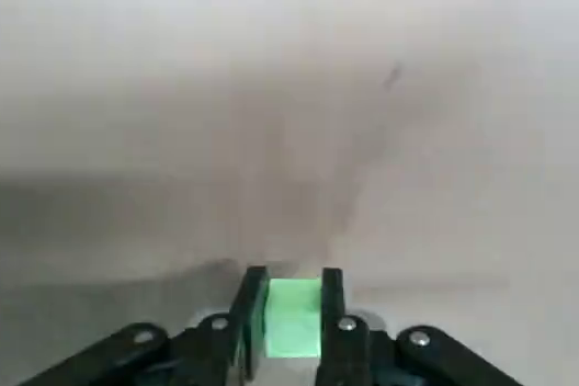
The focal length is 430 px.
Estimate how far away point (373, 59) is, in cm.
15.6
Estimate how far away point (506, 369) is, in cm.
19.3
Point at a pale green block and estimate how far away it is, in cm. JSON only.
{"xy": [293, 305], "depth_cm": 13.6}
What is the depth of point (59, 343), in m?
0.190
